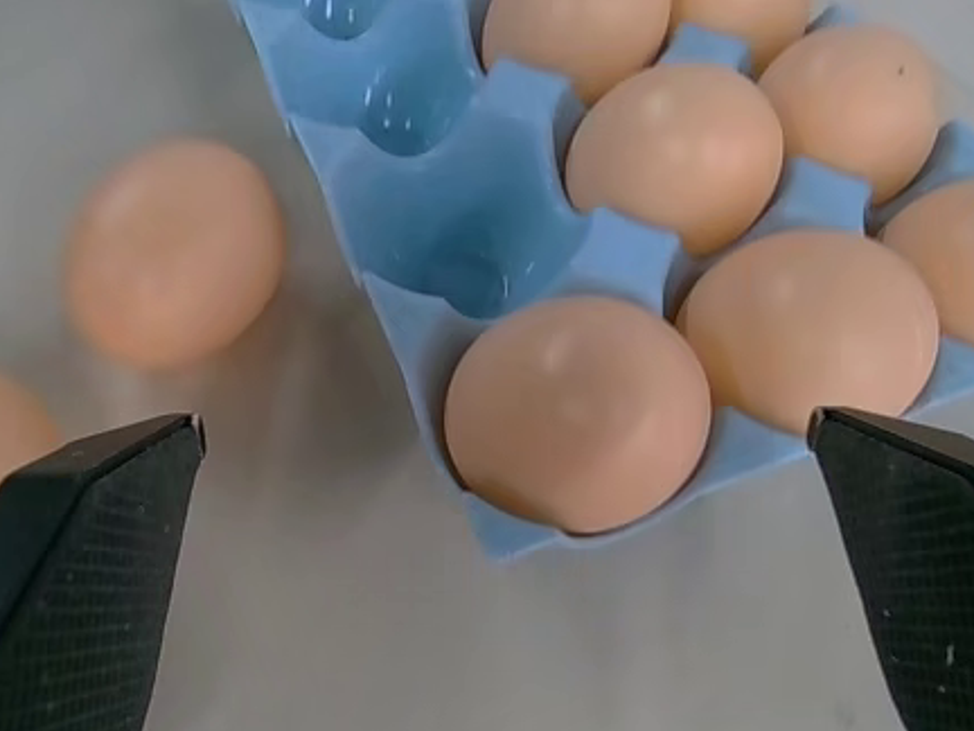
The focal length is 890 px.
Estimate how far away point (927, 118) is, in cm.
19.1
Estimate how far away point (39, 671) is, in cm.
6.3
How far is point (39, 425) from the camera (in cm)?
15.6
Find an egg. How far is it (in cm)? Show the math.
Position in the image: (677, 150)
Opposite edges: (589, 114), (774, 186)
Apparent span = √((774 − 589)² + (186 − 114)²) = 199 px
Real span ≈ 4.0 cm
Depth = focal length × real span / apparent span = 890 × 4.0 / 199 = 17.9 cm
